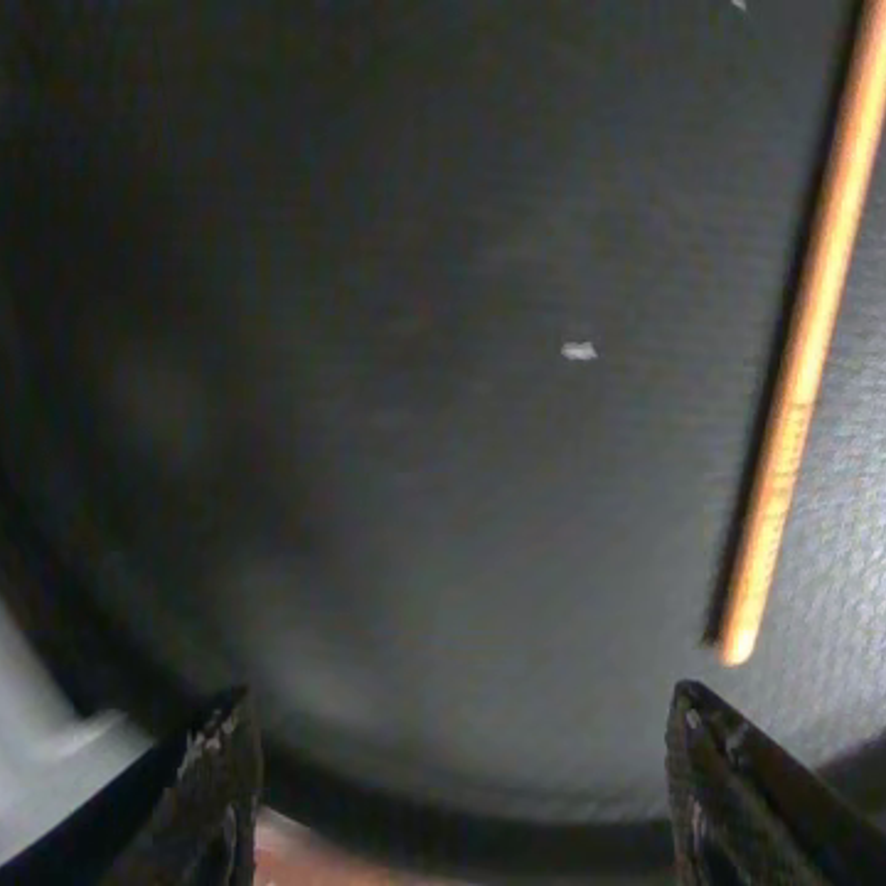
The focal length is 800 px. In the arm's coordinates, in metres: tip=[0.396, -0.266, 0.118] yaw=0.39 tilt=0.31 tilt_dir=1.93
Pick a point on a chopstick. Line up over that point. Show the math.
Chopstick: at (749, 591)
Where the gripper would land: (461, 502)
Error right in the picture ~ 0.079 m
Error up in the picture ~ -0.025 m
Picture right, in the arm's axes = (cos(yaw), sin(yaw)) = (cos(0.39), sin(0.39)) = (0.925, 0.380)
Picture up, in the arm's axes = (-sin(yaw), cos(yaw)) = (-0.380, 0.925)
Move = error right * picture right + error up * picture up = 0.079 * (0.925, 0.380) + (-0.025) * (-0.380, 0.925) = (0.083, 0.007) m
Target = tip + move = (0.396, -0.266) + (0.083, 0.007) = (0.479, -0.259) m
Distance to move = sqrt(0.083**2 + 0.007**2) = 0.083 m
Lined up already (within 0.02 m)? 0.083 >= 0.02, so no
